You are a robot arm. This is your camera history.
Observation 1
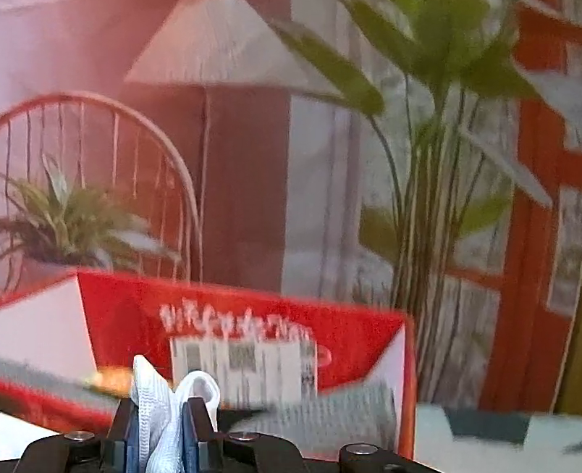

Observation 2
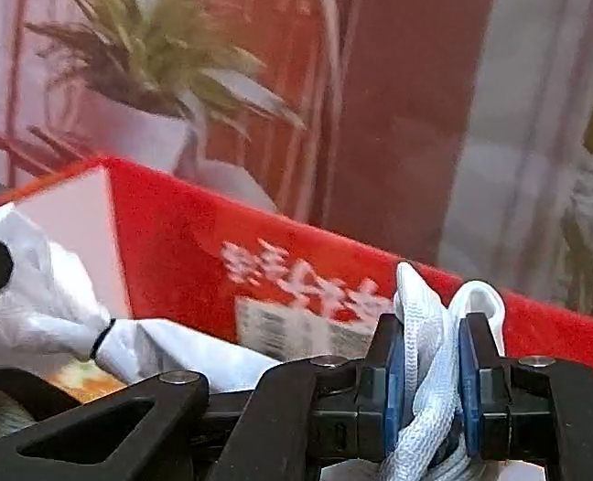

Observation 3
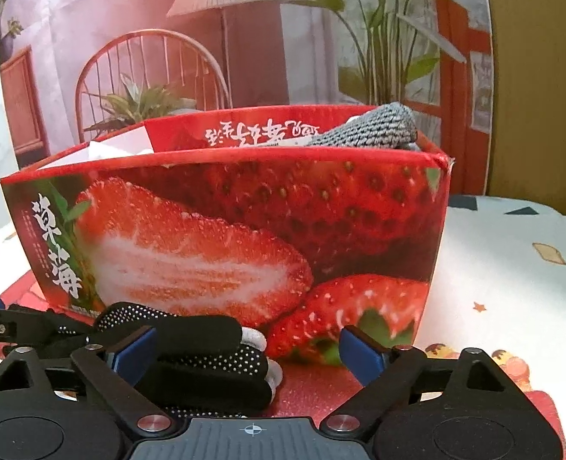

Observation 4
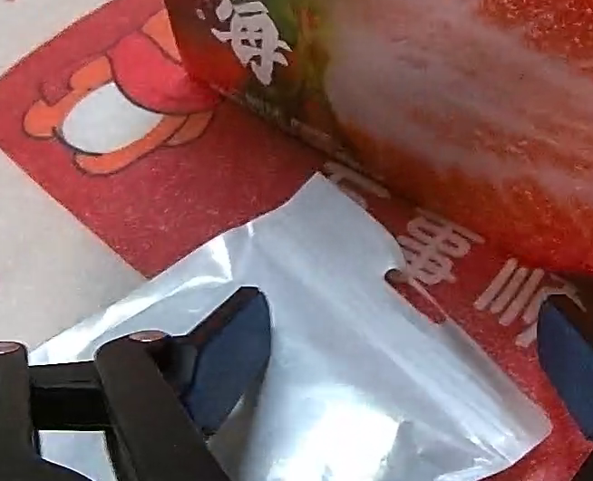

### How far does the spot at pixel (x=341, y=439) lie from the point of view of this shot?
Around 14.7 cm

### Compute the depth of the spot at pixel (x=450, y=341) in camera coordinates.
Around 16.7 cm

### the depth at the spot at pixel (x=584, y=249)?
Around 16.6 cm

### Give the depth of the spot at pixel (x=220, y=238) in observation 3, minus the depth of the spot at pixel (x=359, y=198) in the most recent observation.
-6.1 cm

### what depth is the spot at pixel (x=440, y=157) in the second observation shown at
Around 55.4 cm

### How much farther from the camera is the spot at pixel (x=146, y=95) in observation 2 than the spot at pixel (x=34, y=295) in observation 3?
41.1 cm

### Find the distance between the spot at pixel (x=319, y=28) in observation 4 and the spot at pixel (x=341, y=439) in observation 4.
Around 11.3 cm

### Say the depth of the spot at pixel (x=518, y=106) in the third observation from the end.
Around 50.5 cm

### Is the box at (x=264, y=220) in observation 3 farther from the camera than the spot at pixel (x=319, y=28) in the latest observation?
No

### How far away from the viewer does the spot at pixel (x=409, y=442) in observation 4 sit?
Around 14.4 cm

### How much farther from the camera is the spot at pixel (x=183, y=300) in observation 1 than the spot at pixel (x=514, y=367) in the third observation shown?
30.1 cm

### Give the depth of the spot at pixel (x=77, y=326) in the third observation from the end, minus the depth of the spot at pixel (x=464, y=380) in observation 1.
-41.8 cm

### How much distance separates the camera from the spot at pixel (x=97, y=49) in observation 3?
Around 56.5 cm

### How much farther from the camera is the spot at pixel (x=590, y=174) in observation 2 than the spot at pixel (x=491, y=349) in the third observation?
31.6 cm

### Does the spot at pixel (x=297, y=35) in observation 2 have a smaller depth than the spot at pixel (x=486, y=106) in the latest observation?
No

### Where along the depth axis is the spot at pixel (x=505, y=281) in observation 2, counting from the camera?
Around 56.9 cm

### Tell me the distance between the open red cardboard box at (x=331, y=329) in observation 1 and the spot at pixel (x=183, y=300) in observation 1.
Around 13.1 cm

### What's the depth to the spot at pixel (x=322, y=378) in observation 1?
Around 44.3 cm

